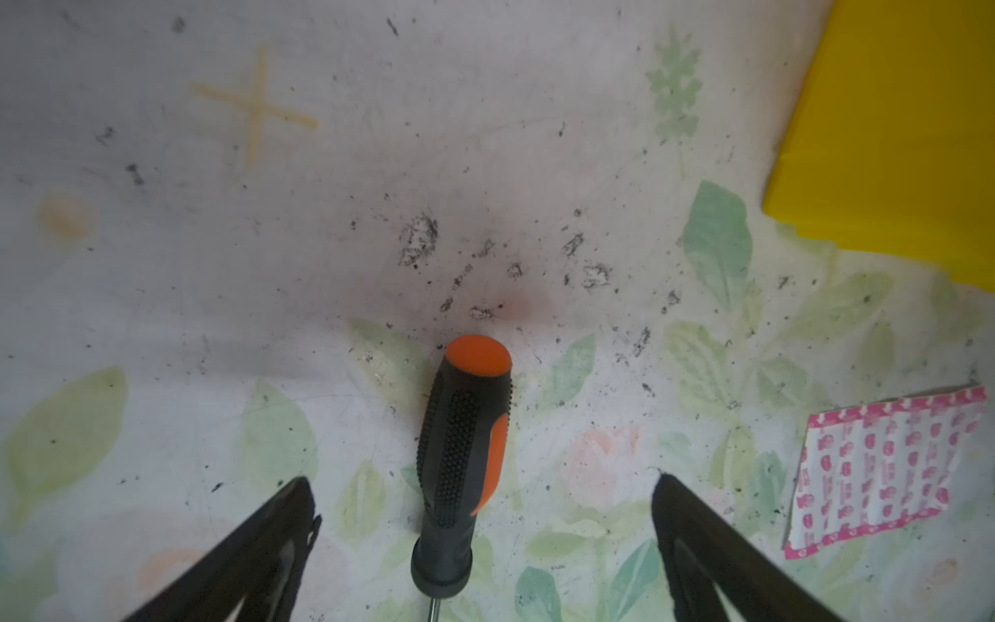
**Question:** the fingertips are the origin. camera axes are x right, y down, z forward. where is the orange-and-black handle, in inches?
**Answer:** (-0.2, -0.5, 0.6)

